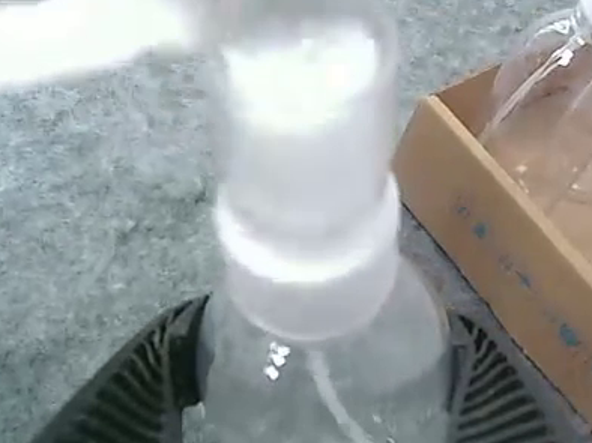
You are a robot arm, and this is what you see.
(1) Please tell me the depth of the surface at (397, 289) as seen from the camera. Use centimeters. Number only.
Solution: 10.6
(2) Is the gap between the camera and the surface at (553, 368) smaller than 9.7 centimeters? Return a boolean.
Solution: False
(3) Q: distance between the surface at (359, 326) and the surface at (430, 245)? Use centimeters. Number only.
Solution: 17.0
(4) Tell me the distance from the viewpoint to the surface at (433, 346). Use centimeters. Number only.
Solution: 10.9
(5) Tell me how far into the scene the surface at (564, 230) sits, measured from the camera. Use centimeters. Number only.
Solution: 28.3
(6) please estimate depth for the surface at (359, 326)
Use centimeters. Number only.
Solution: 10.3
